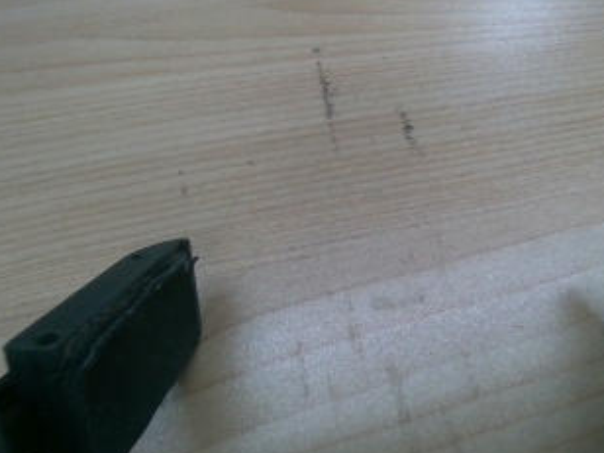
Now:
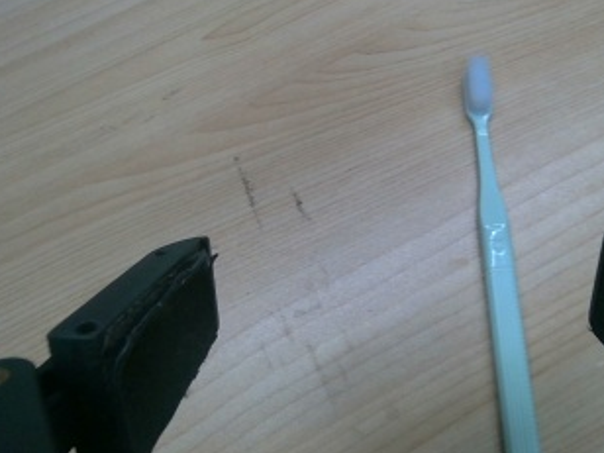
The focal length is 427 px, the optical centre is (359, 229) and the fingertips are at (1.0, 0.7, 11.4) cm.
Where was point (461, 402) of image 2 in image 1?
out of view
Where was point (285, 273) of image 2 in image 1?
[367, 229]
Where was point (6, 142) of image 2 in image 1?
out of view
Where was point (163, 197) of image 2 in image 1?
[188, 77]
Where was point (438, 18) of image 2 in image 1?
out of view
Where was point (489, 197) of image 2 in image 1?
out of view
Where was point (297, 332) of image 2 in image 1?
[371, 337]
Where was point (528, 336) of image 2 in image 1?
out of view
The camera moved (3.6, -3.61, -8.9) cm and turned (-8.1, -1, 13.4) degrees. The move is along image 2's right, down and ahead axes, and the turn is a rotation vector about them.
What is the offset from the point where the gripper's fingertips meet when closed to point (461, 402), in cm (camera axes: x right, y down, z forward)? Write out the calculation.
In image 1: out of view, so can't triangulate
Depth by eye ≈ 17.1 cm
Right of the camera = (x - centre x) × depth / focal length = (461 - 359) × 17.1 / 427 = 4.1 cm
Down from the camera = (y - centre y) × depth / focal length = (402 - 229) × 17.1 / 427 = 6.9 cm
From the fingertips = (right, down, depth) - fingertips = (4.1, 6.9, 17.1) - (1.0, 0.7, 11.4) = (3.1, 6.2, 5.7) cm
Between the fingers? no
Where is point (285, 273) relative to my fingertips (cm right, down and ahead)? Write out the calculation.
In image 1: (367, 229)
Lens distortion: small
With the camera's turn undone = (367, 229) rotated by (8.1, 1, -13.4) degrees = (367, 166)
Parallax in y = 166 - 273 = -107 px
Pixels from centre = 166 - 229 = -63 px
Depth = (focal length × move down - pixels from centre × move ahead) / parallax = (427 × (-3.61) - (-63) × (-8.9)) / (-107) = (-1541.47 - 560.7) / (-107) = -2102.17 / (-107) = 19.6 cm
Right of the camera = (x - centre x) × depth / focal length = (285 - 359) × 19.6 / 427 = -3.4 cm
Down from the camera = (y - centre y) × depth / focal length = (273 - 229) × 19.6 / 427 = 2.0 cm
From the fingertips = (right, down, depth) - fingertips = (-3.4, 2.0, 19.6) - (1.0, 0.7, 11.4) = (-4.4, 1.3, 8.2) cm
Between the fingers? no
